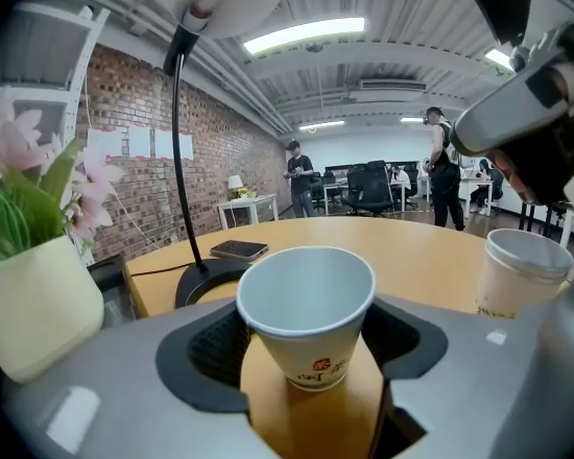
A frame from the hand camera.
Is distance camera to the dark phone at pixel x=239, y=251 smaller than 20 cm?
nope

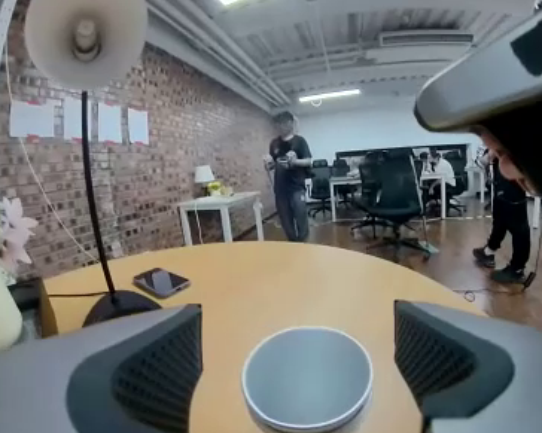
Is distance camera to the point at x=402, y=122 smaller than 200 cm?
nope

